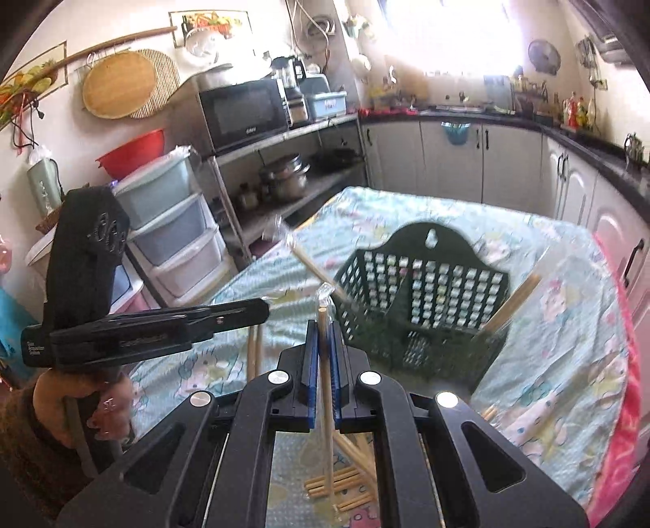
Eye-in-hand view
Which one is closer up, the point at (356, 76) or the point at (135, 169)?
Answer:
the point at (135, 169)
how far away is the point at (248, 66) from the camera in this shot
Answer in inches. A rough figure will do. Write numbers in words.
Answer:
forty-four inches
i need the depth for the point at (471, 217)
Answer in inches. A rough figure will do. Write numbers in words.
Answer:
twenty inches
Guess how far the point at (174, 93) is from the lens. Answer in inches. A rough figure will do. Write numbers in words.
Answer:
twenty-nine inches
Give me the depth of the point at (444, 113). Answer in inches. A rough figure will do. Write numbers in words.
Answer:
forty-eight inches
